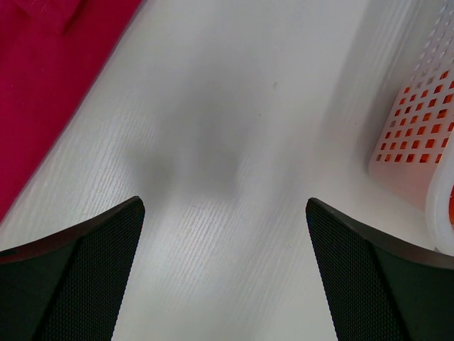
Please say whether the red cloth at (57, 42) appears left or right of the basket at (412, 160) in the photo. left
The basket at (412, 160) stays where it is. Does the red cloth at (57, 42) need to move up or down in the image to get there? down
